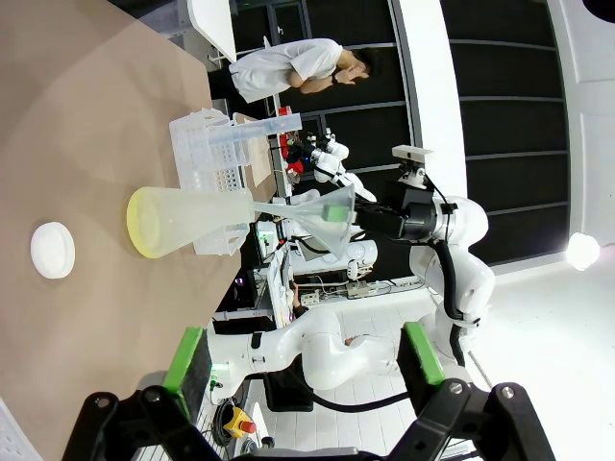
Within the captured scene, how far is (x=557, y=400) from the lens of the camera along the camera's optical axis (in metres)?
2.381

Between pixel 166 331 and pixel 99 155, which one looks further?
pixel 166 331

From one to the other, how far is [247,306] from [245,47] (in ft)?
11.474

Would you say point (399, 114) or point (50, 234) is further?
point (399, 114)

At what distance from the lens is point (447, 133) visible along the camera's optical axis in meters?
4.099

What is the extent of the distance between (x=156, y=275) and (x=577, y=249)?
10.745 feet

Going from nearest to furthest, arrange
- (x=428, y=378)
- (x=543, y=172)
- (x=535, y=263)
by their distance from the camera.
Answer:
1. (x=428, y=378)
2. (x=543, y=172)
3. (x=535, y=263)

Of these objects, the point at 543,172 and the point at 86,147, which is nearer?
the point at 86,147

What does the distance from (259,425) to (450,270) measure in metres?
0.997

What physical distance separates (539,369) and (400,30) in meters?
4.230

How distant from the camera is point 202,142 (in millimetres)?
600

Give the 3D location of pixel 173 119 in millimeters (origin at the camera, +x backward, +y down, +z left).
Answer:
(-621, -229, 260)

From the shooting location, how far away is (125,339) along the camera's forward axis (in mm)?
376

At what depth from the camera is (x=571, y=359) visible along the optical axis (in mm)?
2787

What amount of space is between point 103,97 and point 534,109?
5449mm

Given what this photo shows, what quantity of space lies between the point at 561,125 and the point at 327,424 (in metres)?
5.280

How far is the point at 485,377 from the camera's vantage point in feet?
9.753

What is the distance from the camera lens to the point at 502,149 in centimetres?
428.3

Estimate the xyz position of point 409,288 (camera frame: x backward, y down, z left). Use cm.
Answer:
(-500.1, 77.8, -154.5)

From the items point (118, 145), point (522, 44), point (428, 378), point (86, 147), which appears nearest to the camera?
point (428, 378)

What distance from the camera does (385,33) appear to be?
12.626ft

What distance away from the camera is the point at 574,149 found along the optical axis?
4.231 meters

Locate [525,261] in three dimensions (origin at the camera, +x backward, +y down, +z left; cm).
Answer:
(-484.1, 40.7, -353.3)
